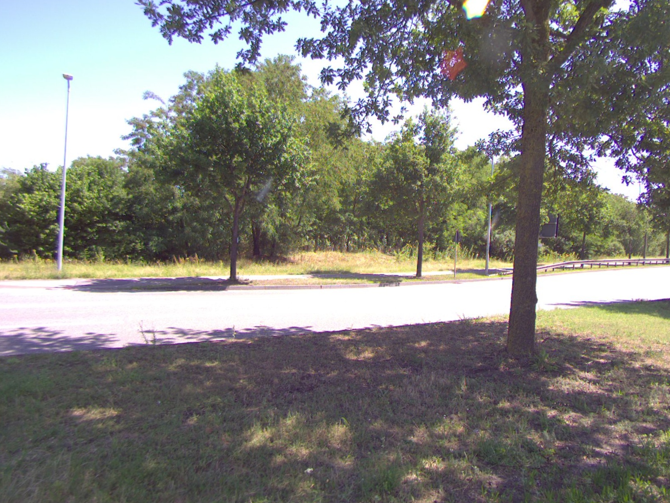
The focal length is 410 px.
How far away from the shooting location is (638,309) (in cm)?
1094

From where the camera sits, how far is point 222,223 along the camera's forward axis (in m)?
27.1

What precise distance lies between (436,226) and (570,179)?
102 feet

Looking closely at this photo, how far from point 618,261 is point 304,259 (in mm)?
37292

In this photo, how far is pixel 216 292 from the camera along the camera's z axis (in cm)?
1444

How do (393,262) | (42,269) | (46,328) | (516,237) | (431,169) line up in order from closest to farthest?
1. (516,237)
2. (46,328)
3. (42,269)
4. (431,169)
5. (393,262)

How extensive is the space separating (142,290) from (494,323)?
11995 millimetres

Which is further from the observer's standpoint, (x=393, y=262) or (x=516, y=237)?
(x=393, y=262)

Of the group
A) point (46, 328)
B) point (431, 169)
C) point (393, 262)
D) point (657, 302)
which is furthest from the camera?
point (393, 262)

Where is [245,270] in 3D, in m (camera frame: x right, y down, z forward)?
(-4.71, 0.98, 21.88)

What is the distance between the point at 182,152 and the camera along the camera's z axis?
15749 millimetres

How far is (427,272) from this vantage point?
25445mm

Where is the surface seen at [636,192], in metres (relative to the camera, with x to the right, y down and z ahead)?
(4.84, -0.91, 6.66)

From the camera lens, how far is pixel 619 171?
626cm

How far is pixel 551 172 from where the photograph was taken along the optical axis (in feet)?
25.3

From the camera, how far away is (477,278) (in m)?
24.2

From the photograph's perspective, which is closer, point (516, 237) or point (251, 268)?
point (516, 237)

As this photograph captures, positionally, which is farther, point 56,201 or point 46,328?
point 56,201

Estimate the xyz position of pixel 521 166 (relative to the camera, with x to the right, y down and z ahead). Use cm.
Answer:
(236, -103, 524)

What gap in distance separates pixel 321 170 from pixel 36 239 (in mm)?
16691

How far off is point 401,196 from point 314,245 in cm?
1522

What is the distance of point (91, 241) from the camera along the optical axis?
23984mm

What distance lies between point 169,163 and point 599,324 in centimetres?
1555
